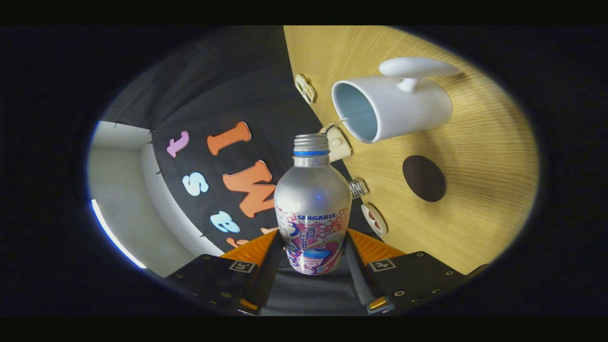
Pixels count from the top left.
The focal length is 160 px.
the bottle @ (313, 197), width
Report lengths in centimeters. Approximately 5.7 cm.
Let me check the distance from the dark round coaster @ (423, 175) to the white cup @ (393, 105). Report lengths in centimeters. Around 15.2 cm.
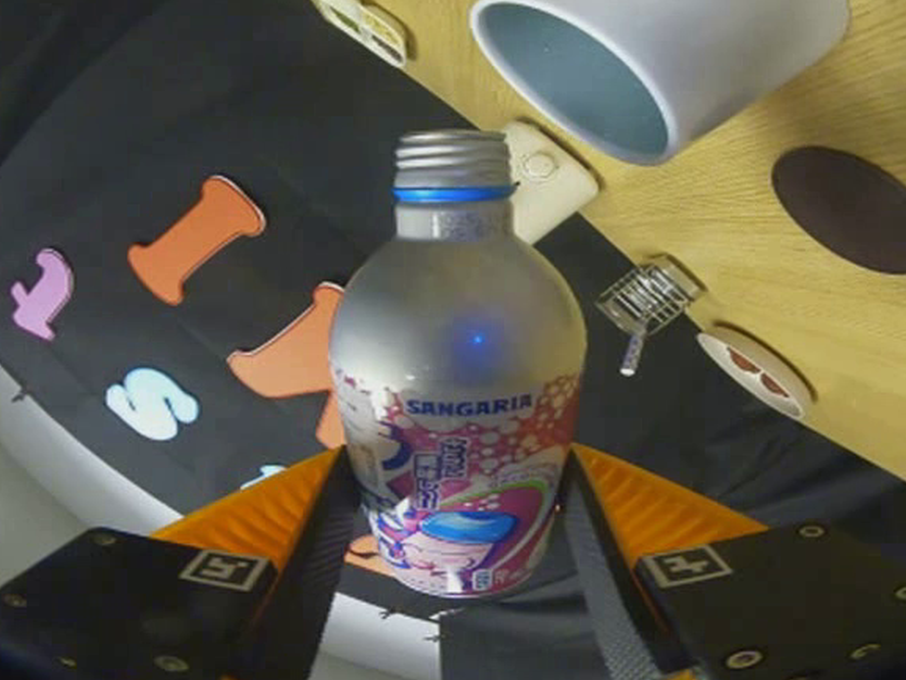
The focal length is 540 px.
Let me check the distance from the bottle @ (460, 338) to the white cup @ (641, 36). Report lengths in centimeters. Around 8.7 cm.
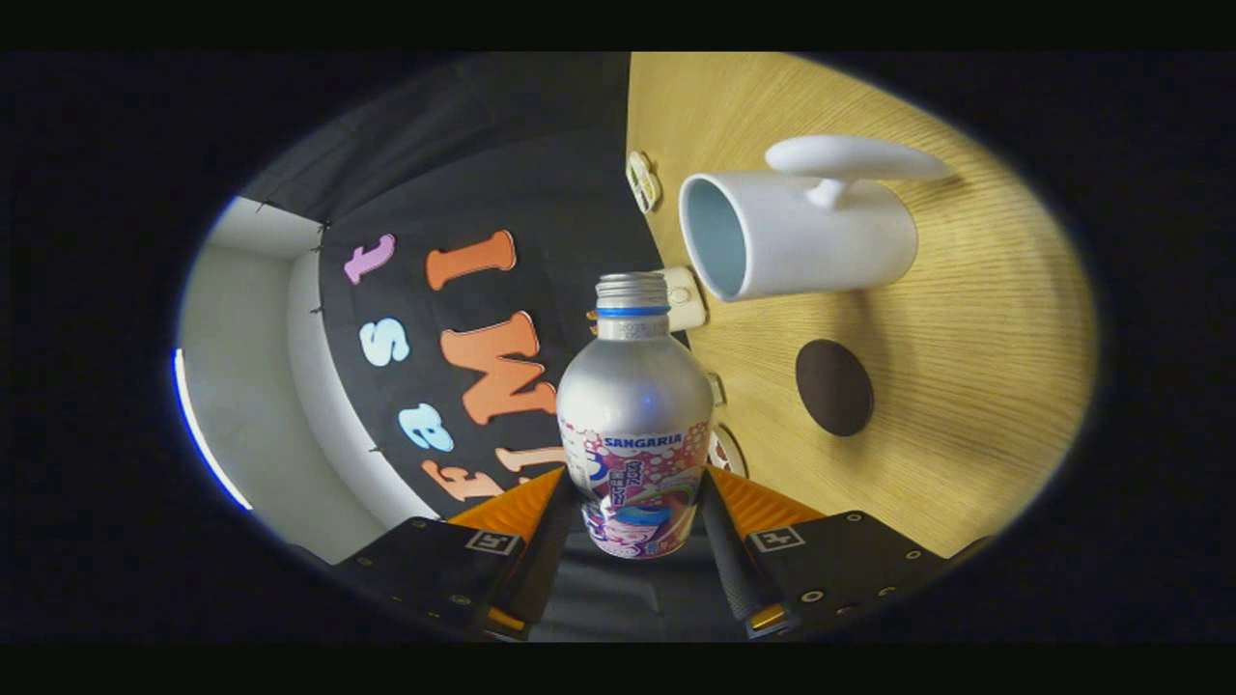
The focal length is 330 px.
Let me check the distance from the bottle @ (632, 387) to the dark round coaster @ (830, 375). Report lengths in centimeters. Around 17.0 cm.
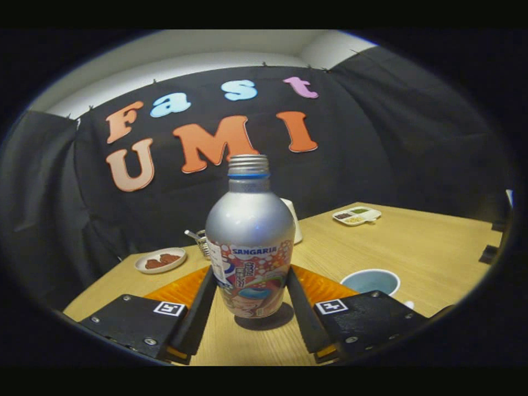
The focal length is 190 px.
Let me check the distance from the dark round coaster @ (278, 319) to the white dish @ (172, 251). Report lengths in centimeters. Around 45.5 cm.
